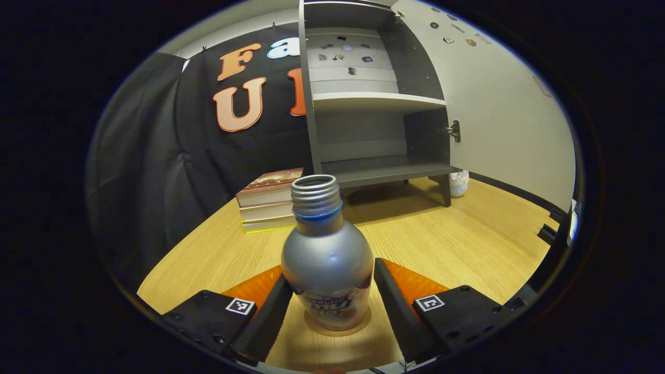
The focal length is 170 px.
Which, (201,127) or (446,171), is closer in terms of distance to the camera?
(446,171)

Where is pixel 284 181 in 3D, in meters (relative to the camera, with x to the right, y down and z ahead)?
(-0.145, -0.029, 0.465)

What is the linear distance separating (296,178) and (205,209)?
2.323ft

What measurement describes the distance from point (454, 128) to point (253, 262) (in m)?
0.58

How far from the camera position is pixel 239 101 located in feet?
2.15

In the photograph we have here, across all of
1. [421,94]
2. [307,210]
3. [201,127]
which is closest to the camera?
[307,210]

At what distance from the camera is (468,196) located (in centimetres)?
47.4

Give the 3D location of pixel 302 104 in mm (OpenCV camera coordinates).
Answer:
(-163, -468, 707)

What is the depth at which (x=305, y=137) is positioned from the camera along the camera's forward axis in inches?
30.44

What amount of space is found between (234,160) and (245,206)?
0.53 m

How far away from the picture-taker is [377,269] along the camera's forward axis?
13.3 centimetres

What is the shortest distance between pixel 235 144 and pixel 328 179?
2.835 ft

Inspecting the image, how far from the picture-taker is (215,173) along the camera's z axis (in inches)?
30.87

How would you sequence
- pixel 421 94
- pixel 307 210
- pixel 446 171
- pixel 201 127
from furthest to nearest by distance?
1. pixel 201 127
2. pixel 421 94
3. pixel 446 171
4. pixel 307 210

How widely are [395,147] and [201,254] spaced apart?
30.35 inches

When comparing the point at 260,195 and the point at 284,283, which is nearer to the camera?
the point at 284,283

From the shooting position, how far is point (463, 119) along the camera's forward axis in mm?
278

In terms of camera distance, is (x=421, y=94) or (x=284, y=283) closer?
(x=284, y=283)

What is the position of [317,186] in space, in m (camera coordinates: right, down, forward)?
(-0.010, -0.002, 0.092)

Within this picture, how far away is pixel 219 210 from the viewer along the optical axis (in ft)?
1.98

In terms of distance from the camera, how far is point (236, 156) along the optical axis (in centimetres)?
76.2

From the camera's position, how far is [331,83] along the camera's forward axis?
0.53 meters

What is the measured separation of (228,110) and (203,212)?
65.5 centimetres
